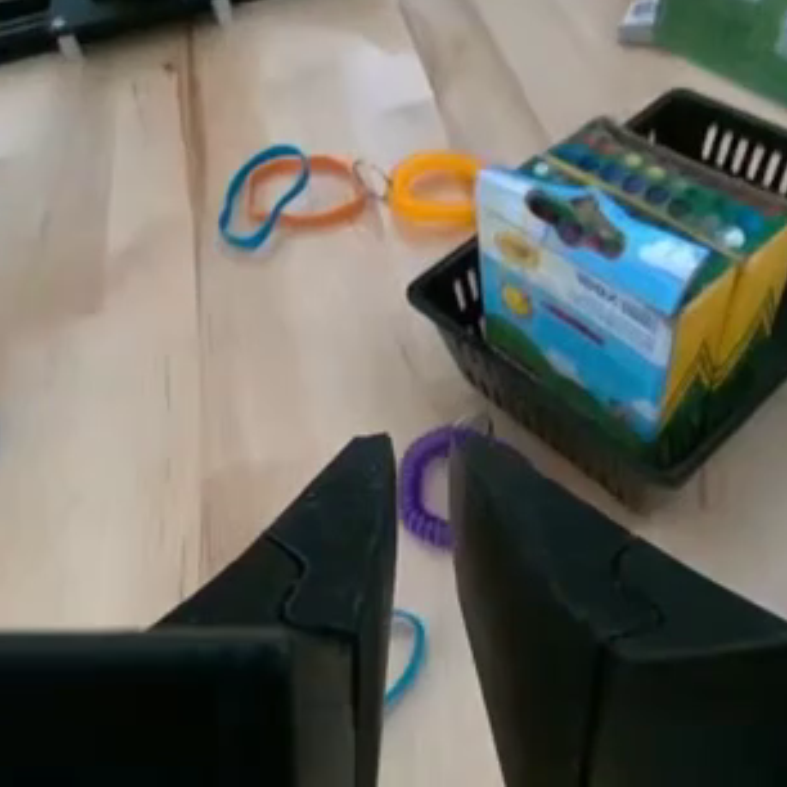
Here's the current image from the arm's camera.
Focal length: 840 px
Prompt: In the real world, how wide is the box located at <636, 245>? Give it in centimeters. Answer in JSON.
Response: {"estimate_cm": 8.9}

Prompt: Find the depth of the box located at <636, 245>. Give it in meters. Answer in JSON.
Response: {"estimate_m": 0.213}

